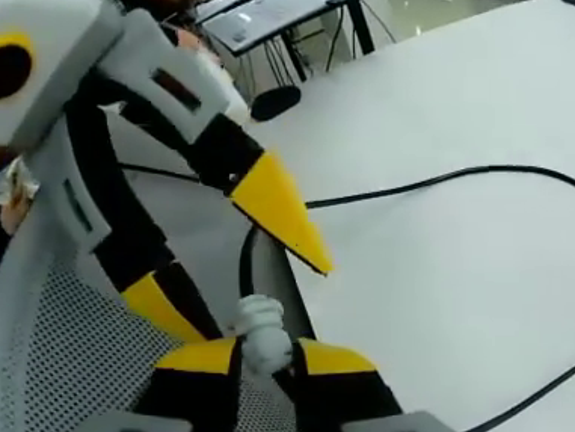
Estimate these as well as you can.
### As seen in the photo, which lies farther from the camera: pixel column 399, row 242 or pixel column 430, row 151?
Pixel column 430, row 151, I'd say.

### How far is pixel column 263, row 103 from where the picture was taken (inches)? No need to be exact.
It's roughly 22 inches from the lens.

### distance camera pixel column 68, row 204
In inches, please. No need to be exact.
4 inches from the camera.

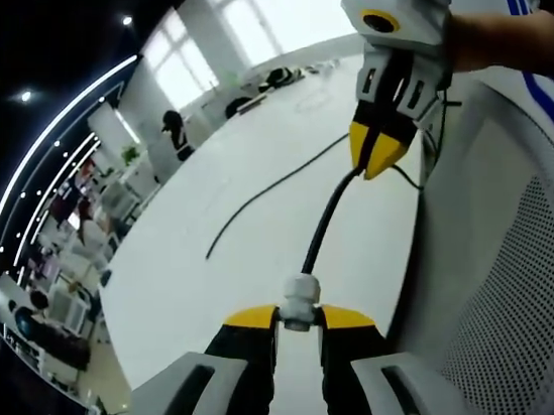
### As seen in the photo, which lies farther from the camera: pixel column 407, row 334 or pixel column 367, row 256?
Pixel column 367, row 256, I'd say.

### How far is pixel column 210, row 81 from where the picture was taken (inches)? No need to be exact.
It's roughly 110 inches from the lens.

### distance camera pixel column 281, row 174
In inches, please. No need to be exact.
23 inches from the camera.

